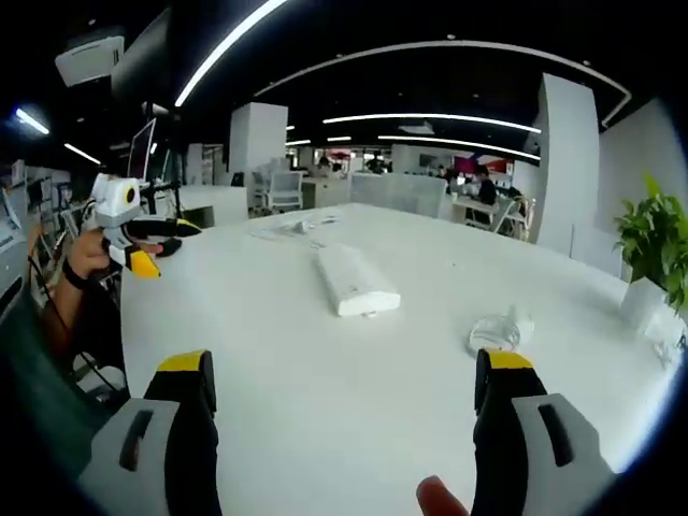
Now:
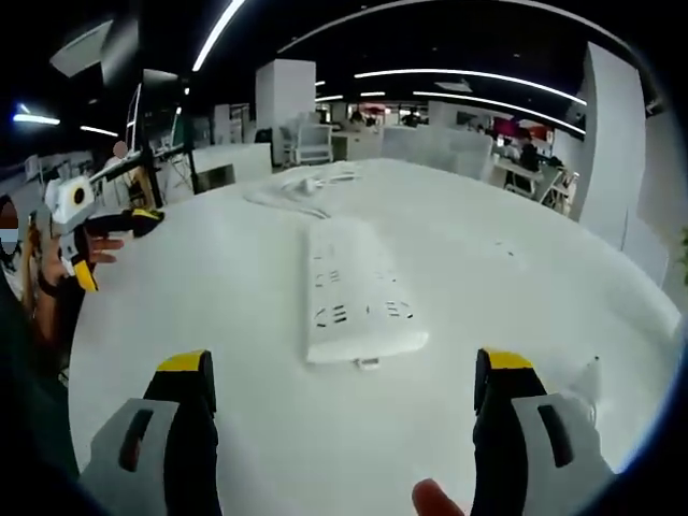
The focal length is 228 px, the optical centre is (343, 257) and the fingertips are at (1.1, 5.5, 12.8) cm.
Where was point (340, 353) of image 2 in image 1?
[355, 308]
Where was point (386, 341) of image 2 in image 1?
[378, 300]
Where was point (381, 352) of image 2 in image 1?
[376, 308]
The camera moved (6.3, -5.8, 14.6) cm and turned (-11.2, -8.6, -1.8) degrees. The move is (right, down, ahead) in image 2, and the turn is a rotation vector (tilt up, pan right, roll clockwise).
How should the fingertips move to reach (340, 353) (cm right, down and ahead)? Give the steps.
In image 1: (355, 308)
Lens distortion: small
Without the rotation = (355, 308) rotated by (11.2, 8.6, 1.8) degrees = (388, 264)
Disparity in y = 264 − 353 = -89 px
Pixels from centre = 264 − 257 = 7 px
Depth = (focal length × move down − pixels from centre × move ahead) / disparity = (228 × (-5.8) − 7 × 14.6) / (-89) = (-1322.4 − 102.2) / (-89) = -1424.6 / (-89) = 16.0 cm
Right of the camera ≈ -0.2 cm
Down from the camera ≈ 7.2 cm
Offset = (right, down, depth) − fingertips = (-0.2, 7.2, 16.0) − (1.1, 5.5, 12.8) = (-1.3, 1.7, 3.2) cm
If I closed now, would that point be between the fingertips? no
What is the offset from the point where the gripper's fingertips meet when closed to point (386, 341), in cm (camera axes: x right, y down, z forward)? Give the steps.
In image 1: (378, 300)
Lens distortion: small
Without the rotation = (378, 300) rotated by (11.2, 8.6, 1.8) degrees = (413, 257)
Disparity in y = 257 − 341 = -84 px
Pixels from centre = 257 − 257 = 0 px
Depth = (focal length × move down − pixels from centre × move ahead) / disparity = (228 × (-5.8) − 0 × 14.6) / (-84) = (-1322.4 − 0) / (-84) = -1322.4 / (-84) = 15.7 cm
Right of the camera ≈ 3.2 cm
Down from the camera ≈ 6.2 cm
Offset = (right, down, depth) − fingertips = (3.2, 6.2, 15.7) − (1.1, 5.5, 12.8) = (2.1, 0.7, 2.9) cm
If I closed now, would that point be between the fingertips? no
